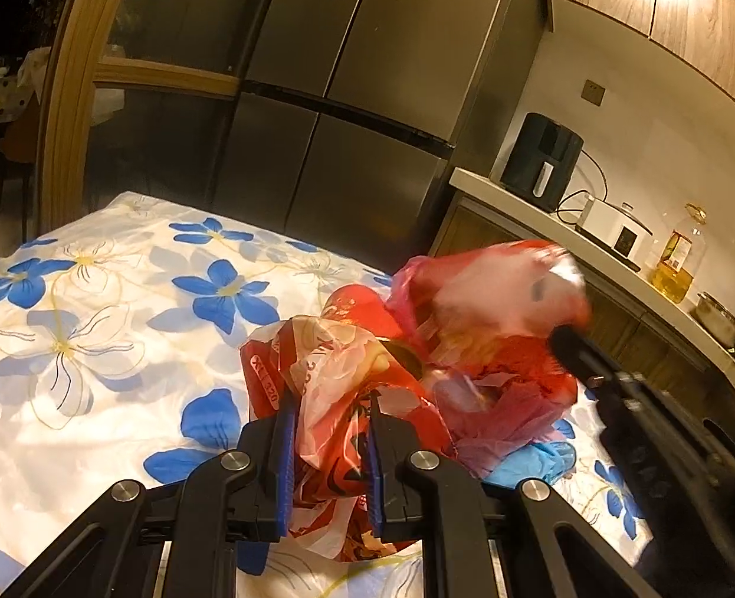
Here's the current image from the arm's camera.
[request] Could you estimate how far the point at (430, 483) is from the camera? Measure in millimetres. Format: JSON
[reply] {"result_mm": 70}
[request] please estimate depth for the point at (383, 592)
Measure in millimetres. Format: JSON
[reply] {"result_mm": 136}
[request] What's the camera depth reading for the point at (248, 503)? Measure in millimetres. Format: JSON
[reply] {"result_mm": 65}
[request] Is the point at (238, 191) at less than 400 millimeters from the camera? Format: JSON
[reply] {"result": false}
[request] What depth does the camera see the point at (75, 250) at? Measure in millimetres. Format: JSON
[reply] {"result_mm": 256}
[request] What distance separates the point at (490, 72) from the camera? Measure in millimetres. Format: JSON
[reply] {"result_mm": 763}
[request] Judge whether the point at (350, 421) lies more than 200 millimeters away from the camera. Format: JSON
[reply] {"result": false}
